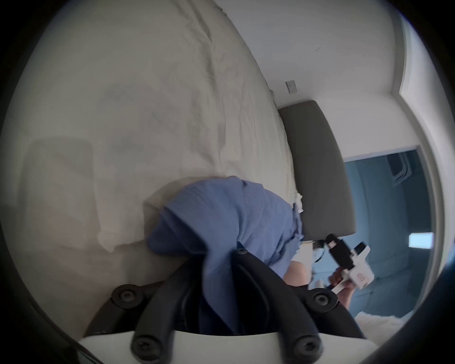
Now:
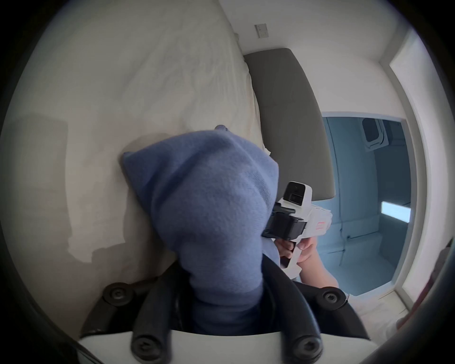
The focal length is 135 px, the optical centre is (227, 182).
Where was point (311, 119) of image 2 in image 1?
[335, 165]
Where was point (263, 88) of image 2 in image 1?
[296, 140]
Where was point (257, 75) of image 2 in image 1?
[291, 127]
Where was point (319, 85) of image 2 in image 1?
[342, 133]
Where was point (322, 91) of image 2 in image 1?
[345, 138]
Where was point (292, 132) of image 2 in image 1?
[320, 178]
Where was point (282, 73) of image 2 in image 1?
[311, 125]
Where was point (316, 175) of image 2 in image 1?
[339, 214]
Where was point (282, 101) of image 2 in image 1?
[312, 151]
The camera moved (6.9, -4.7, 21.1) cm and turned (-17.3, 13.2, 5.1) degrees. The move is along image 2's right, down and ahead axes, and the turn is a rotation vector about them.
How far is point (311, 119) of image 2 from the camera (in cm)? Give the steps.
Same point in image 1: (335, 165)
Lens distortion: too large to triangulate
Depth by eye: about 79.7 cm
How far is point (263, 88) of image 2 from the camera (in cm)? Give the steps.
Same point in image 1: (296, 140)
Lens distortion: too large to triangulate
Depth by eye: about 91.8 cm
